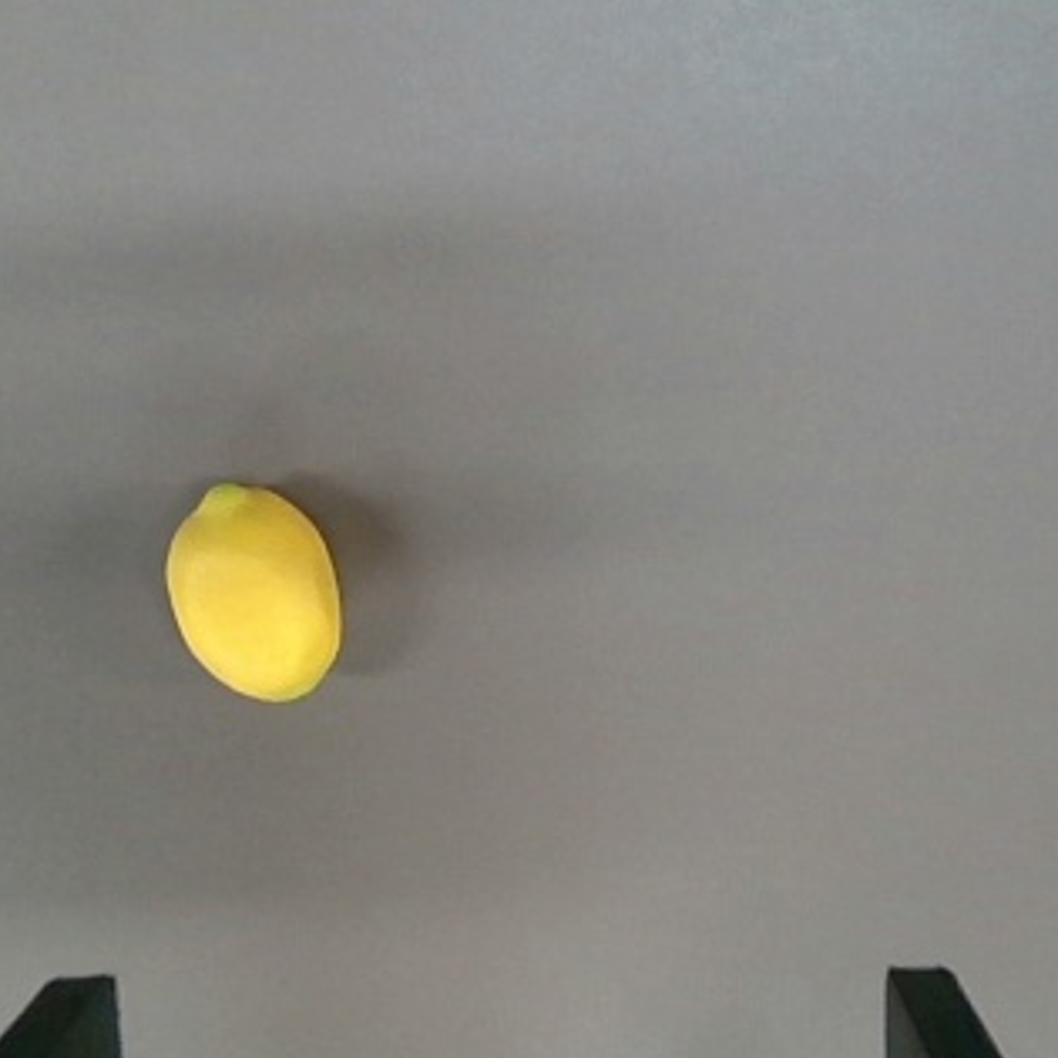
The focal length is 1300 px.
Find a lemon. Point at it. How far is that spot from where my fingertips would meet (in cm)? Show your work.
Where the fingertips would meet: pixel (504, 995), depth ≈ 16.4 cm
Lemon: pixel (250, 569), depth ≈ 49.5 cm
Forward = object depth - fingertip depth = 49.5 - 16.4 = 33.1 cm
Right of the fingertips ≈ -11.8 cm
Down from the fingertips ≈ -4.2 cm
Straight-line distance = √(forward² + right² + down²) = √(33.1² + (-11.8)² + (-4.2)²) = 35.4 cm
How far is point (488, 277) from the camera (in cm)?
51.2
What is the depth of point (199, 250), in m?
0.507
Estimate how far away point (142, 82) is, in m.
0.486
